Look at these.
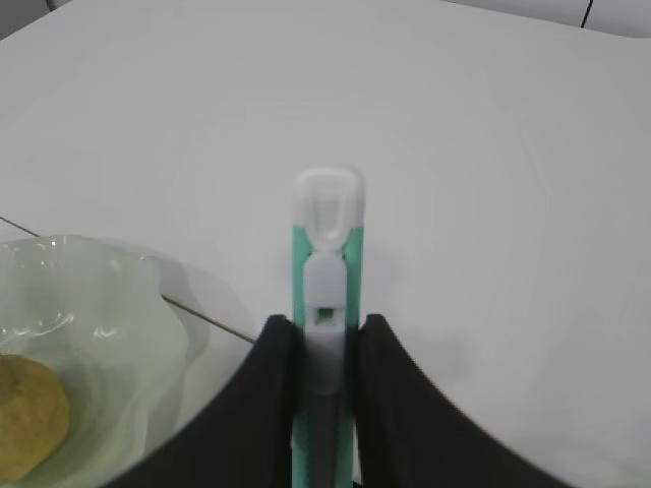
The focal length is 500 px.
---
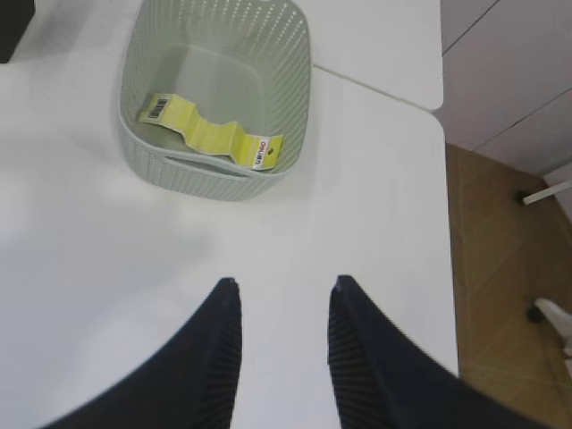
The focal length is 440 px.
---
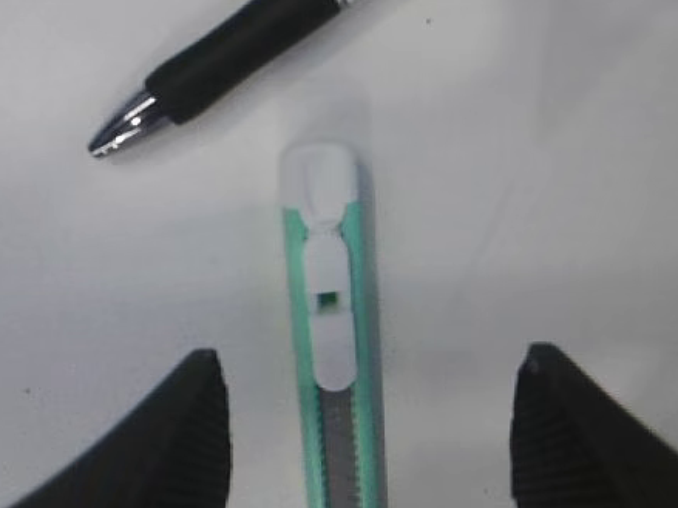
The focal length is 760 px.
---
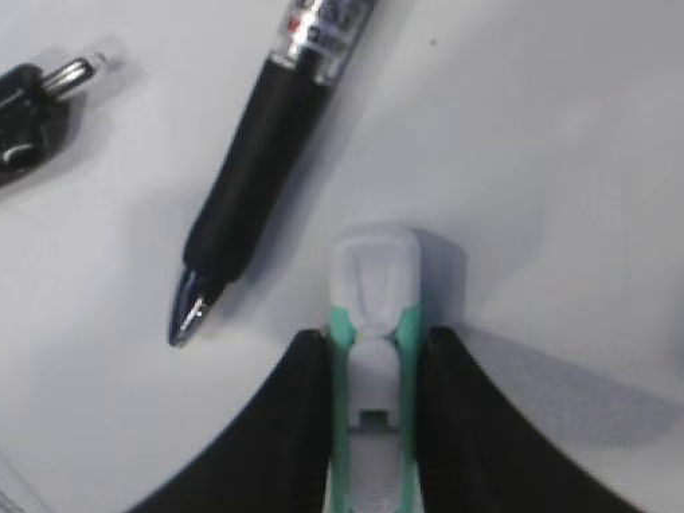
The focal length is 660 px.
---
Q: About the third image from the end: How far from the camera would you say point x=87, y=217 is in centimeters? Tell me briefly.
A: Measured from the camera, point x=87, y=217 is 36.9 centimeters away.
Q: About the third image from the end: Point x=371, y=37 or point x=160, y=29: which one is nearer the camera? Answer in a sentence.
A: Of point x=371, y=37 and point x=160, y=29, the lower depth value goes to point x=160, y=29.
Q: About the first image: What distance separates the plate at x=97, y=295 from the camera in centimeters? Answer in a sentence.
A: Relative to the camera, the plate at x=97, y=295 sits at a depth of 36.9 centimeters.
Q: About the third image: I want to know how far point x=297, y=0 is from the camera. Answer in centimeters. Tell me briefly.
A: The camera is separated from point x=297, y=0 by 13.8 centimeters.
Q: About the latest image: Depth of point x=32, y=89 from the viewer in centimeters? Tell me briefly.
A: The range from the camera to point x=32, y=89 is 11.0 centimeters.
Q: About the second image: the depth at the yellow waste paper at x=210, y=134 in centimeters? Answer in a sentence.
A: Relative to the camera, the yellow waste paper at x=210, y=134 sits at a depth of 43.7 centimeters.
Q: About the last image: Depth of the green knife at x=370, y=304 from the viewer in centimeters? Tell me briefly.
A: The green knife at x=370, y=304 sits 10.8 centimeters from the camera.
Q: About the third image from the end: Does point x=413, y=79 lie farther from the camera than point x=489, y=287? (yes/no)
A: No.
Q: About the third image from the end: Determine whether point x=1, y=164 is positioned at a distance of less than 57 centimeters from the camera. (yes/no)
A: Yes.
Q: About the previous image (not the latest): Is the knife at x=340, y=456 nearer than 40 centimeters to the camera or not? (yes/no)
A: Yes.
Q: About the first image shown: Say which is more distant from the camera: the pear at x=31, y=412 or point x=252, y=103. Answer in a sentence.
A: Of the pear at x=31, y=412 and point x=252, y=103, the more remote from the camera is point x=252, y=103.
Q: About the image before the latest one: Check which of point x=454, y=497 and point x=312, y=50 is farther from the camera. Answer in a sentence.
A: Comparing how far point x=454, y=497 and point x=312, y=50 are from the camera, the farther is point x=454, y=497.
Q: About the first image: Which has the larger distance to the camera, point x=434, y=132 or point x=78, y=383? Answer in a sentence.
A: Given point x=434, y=132 and point x=78, y=383, the farther one from the lens is point x=434, y=132.
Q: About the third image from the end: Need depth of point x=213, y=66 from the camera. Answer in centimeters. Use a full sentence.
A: The distance from the camera to point x=213, y=66 comes out to 47.8 centimeters.
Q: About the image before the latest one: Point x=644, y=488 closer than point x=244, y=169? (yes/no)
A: Yes.
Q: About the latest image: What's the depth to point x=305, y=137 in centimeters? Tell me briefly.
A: The distance between the lens and point x=305, y=137 is 10.9 centimeters.
